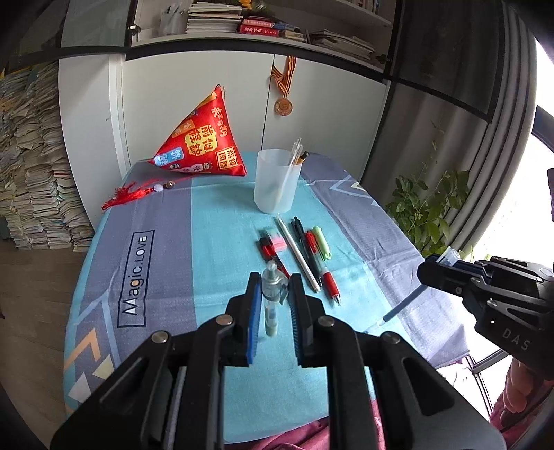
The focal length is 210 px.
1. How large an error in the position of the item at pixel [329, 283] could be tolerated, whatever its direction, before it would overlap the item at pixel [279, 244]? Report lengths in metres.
0.036 m
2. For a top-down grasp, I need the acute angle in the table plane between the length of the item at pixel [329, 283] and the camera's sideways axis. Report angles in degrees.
78°
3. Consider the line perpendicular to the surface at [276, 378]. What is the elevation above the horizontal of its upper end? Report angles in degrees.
90°
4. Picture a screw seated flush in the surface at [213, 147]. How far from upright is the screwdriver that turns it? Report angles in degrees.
75°
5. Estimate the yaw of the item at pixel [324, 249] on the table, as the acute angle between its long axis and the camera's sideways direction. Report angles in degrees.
80°
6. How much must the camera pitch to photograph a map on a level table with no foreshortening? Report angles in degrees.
50°
